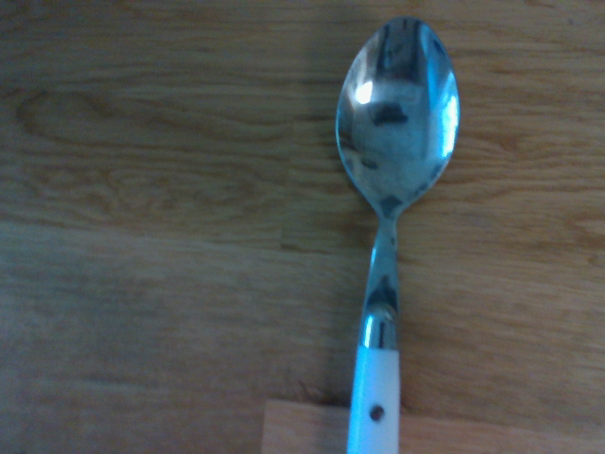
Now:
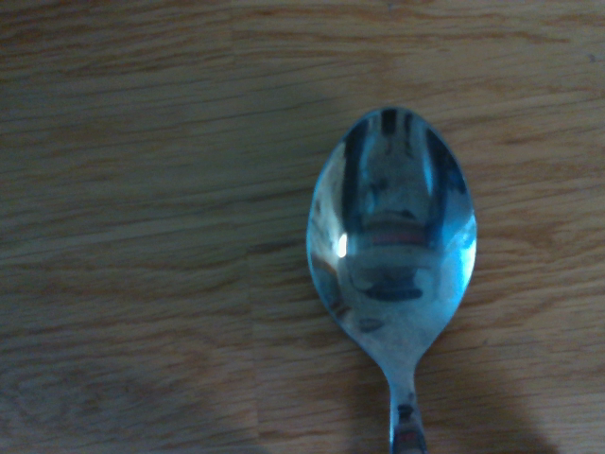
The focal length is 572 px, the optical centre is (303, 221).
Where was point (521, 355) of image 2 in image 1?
[479, 222]
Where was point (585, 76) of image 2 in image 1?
[564, 34]
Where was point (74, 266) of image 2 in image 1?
[172, 108]
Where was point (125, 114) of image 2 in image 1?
[224, 9]
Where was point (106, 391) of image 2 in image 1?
[180, 195]
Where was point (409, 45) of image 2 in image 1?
out of view
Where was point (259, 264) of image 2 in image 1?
[301, 129]
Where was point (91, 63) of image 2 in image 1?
out of view
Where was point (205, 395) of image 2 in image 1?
[248, 211]
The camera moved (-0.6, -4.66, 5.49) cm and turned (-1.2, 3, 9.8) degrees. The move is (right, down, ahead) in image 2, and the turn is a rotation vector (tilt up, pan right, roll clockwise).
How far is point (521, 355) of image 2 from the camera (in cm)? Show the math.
Match in image 1: (479, 222)
Lens distortion: small
With the camera's turn undone = (479, 222) rotated by (1.2, -3, -9.8) degrees = (444, 183)
Shift in y = 183 − 355 = -172 px
Pixels from centre = 183 − 221 = -38 px
Depth = (focal length × move down − pixels from centre × move ahead) / shift = (572 × (-4.66) − (-38) × 5.49) / (-172) = (-2665.52 − (-208.62)) / (-172) = -2456.9 / (-172) = 14.3 cm
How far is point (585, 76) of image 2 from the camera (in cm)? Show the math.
Match in image 1: (564, 34)
Lens distortion: small
With the camera's turn undone = (564, 34) rotated by (1.2, -3, -9.8) degrees = (495, -14)
Shift in x = 495 − 585 = -90 px
Pixels from centre = 495 − 303 = 192 px
Depth = (focal length × move right − pixels from centre × move ahead) / shift = (572 × (-0.6) − 192 × 5.49) / (-90) = (-343.2 − 1054.08) / (-90) = -1397.28 / (-90) = 15.5 cm
